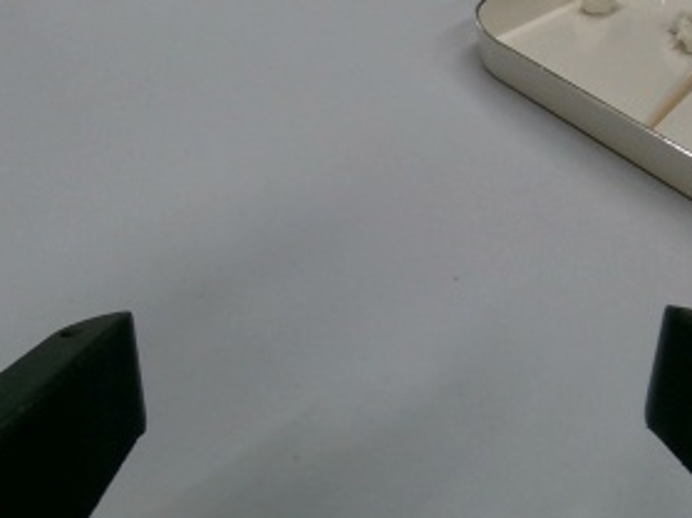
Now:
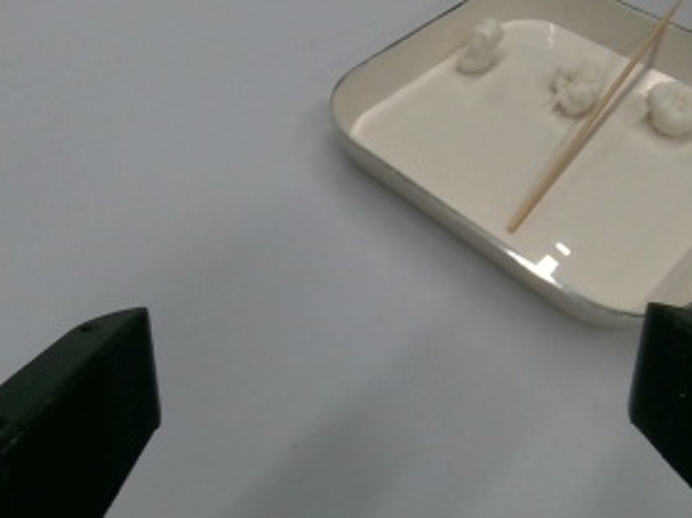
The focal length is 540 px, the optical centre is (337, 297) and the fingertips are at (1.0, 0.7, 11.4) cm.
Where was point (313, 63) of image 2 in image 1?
out of view
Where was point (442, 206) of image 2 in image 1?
[590, 97]
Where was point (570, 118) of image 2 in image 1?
[691, 55]
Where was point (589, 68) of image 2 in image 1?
out of view
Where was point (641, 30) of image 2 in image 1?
out of view
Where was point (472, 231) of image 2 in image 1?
[621, 120]
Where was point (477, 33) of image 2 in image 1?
out of view
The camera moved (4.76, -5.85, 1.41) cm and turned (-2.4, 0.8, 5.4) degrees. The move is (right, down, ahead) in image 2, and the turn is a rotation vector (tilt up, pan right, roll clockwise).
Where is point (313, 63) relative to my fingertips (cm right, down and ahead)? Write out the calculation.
In image 1: out of view, so can't triangulate
Depth ≈ 25.0 cm
Right of the camera = (x - centre x) × depth / focal length = (313 - 337) × 25.0 / 540 = -1.1 cm
Down from the camera = (y - centre y) × depth / focal length = (63 - 297) × 25.0 / 540 = -10.8 cm
From the fingertips = (right, down, depth) - fingertips = (-1.1, -10.8, 25.0) - (1.0, 0.7, 11.4) = (-2.1, -11.5, 13.6) cm
Between the fingers? no
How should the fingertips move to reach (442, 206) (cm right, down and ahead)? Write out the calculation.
In image 1: (590, 97)
Lens distortion: small
With the camera's turn undone = (590, 97) rotated by (2.4, -0.8, -5.4) degrees = (564, 49)
Shift in y = 49 - 206 = -157 px
Pixels from centre = 49 - 297 = -248 px
Depth = (focal length × move down - pixels from centre × move ahead) / shift = (540 × (-5.85) - (-248) × 1.41) / (-157) = (-3159 - (-349.68)) / (-157) = -2809.32 / (-157) = 17.9 cm
Right of the camera = (x - centre x) × depth / focal length = (442 - 337) × 17.9 / 540 = 3.5 cm
Down from the camera = (y - centre y) × depth / focal length = (206 - 297) × 17.9 / 540 = -3.0 cm
From the fingertips = (right, down, depth) - fingertips = (3.5, -3.0, 17.9) - (1.0, 0.7, 11.4) = (2.5, -3.7, 6.5) cm
Between the fingers? no
